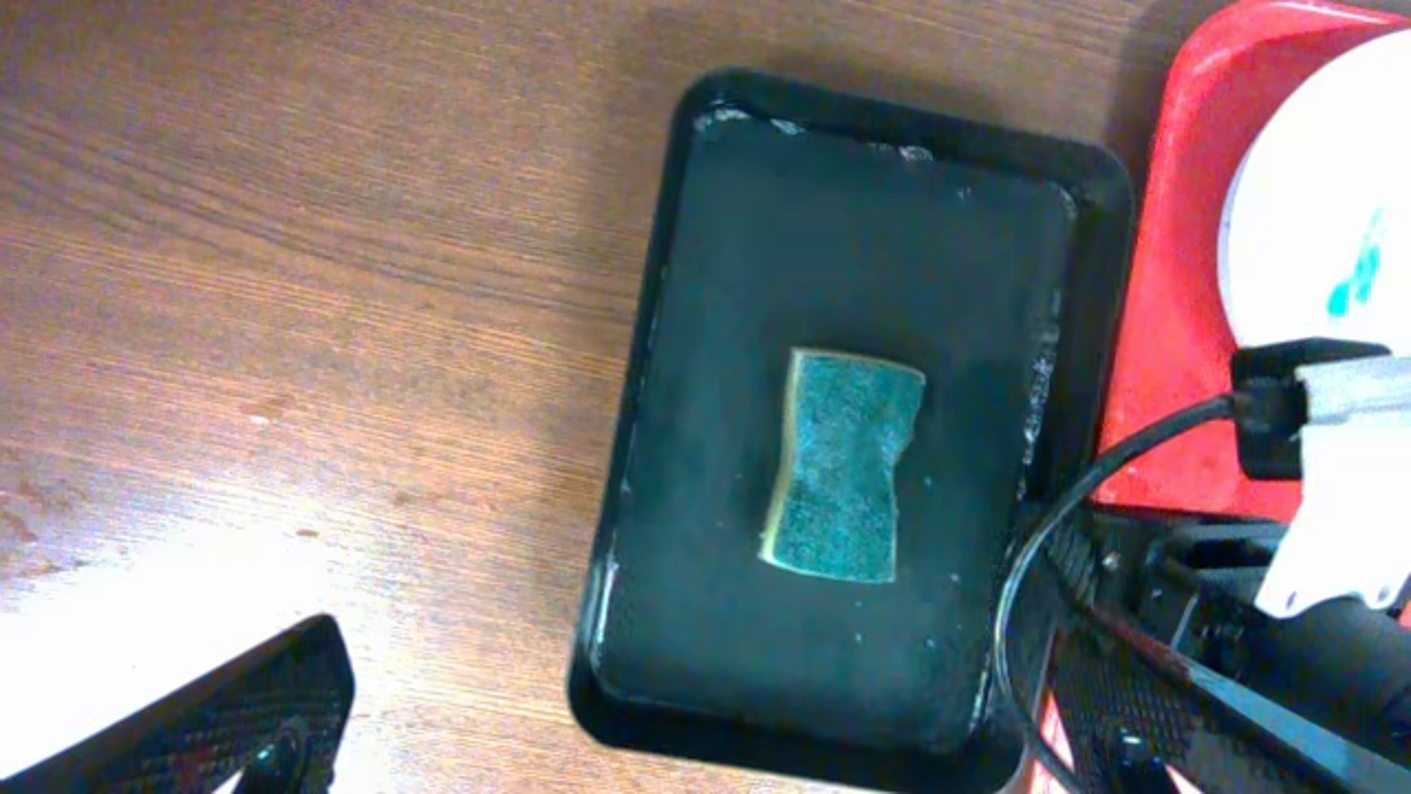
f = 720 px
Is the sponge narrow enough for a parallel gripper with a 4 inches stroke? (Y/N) Y.
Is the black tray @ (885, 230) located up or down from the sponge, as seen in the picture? up
